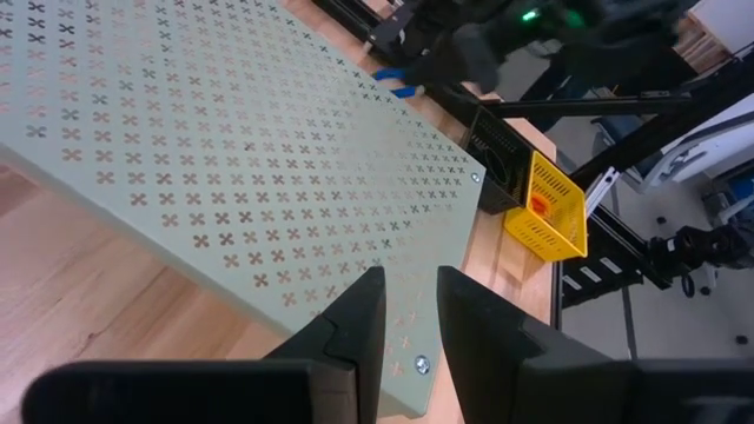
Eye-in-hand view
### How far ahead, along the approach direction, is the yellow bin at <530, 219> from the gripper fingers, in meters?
0.383 meters

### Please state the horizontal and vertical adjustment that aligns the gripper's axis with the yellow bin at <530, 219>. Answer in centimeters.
19.2 centimeters to the right, then 12.4 centimeters down

